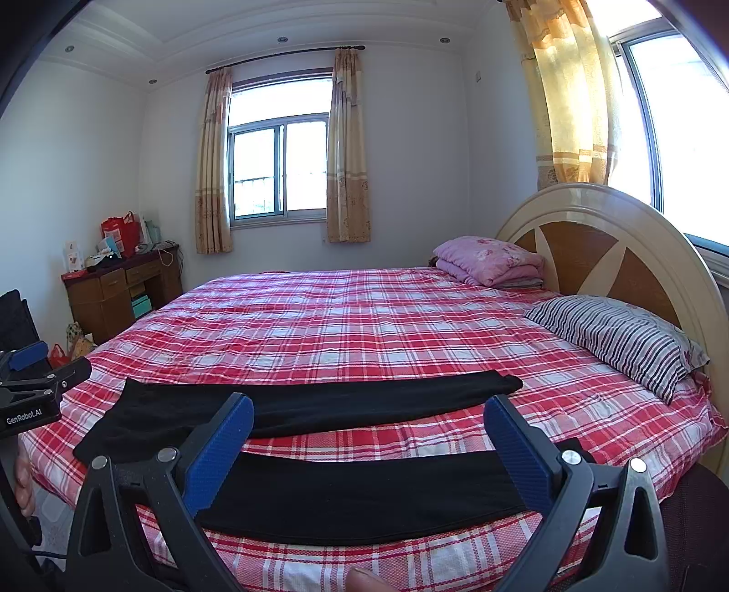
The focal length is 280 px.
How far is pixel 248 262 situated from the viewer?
244.9 centimetres

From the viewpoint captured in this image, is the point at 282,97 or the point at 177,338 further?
the point at 282,97

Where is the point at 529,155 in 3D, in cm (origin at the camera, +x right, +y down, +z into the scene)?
(97.1, -95.0, 127.2)

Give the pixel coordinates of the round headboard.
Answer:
(606, 246)

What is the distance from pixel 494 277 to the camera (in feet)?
3.87

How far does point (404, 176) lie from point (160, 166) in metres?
2.53

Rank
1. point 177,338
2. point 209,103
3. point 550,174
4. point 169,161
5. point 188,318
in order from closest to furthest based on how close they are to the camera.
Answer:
1. point 177,338
2. point 188,318
3. point 550,174
4. point 209,103
5. point 169,161

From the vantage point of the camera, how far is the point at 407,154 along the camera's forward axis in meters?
2.17

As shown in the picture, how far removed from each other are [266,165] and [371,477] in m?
2.68

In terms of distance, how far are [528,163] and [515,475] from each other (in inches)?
71.16

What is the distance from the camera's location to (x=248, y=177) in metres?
2.27

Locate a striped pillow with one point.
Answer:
[619, 342]

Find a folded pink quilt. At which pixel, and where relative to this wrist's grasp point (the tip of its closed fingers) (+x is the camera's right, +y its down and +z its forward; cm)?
[492,262], offset (58.9, -27.9, 108.4)

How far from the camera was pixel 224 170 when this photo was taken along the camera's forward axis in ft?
6.88

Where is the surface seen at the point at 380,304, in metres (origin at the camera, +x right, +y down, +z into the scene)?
(0.049, -0.032, 1.050)

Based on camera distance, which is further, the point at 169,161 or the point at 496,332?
the point at 169,161

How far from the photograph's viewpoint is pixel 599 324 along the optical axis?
1.943 ft

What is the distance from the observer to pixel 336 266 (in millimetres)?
2479

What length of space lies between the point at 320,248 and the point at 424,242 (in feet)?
3.05

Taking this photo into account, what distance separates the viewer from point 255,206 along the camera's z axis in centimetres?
237.1
